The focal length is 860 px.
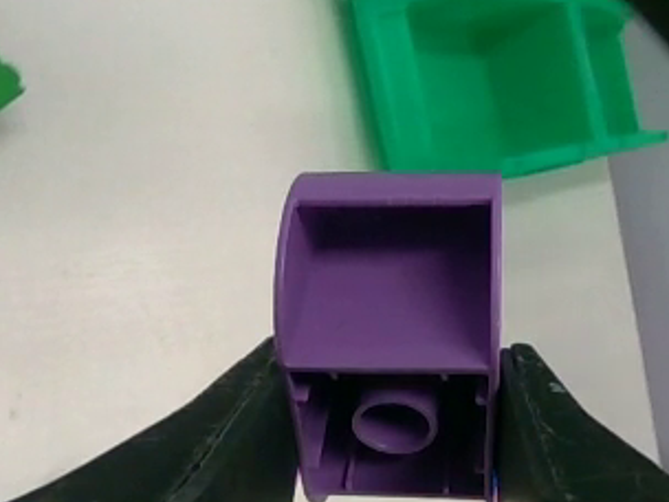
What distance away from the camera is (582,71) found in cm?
59.0

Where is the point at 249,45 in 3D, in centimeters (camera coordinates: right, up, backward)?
(-4.4, 11.0, -46.8)

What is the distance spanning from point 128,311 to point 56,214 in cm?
5.2

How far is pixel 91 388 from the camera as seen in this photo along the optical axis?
37.0cm

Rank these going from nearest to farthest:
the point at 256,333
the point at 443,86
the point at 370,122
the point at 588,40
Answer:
1. the point at 256,333
2. the point at 370,122
3. the point at 443,86
4. the point at 588,40

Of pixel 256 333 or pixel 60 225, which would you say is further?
pixel 256 333

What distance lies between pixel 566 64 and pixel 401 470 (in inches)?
19.97

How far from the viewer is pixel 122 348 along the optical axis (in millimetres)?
385

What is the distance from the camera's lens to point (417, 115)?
0.500 m

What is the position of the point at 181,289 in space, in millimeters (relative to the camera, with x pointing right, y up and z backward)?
(-71, -18, -412)

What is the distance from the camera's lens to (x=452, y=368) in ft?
0.395

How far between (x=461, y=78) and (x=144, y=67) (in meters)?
0.268

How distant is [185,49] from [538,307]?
343 millimetres

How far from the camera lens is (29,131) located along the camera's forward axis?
0.369 m

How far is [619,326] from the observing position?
2.455 ft

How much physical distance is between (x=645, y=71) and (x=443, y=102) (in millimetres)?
313

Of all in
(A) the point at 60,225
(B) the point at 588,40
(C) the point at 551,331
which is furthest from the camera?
(B) the point at 588,40

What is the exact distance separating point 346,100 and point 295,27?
5.3cm

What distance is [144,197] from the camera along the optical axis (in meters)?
0.405

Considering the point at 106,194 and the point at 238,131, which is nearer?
the point at 106,194

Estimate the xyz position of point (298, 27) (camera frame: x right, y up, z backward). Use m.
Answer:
(-0.020, 0.128, -0.498)

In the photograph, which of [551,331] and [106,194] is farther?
[551,331]

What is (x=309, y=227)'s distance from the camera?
13.4 centimetres
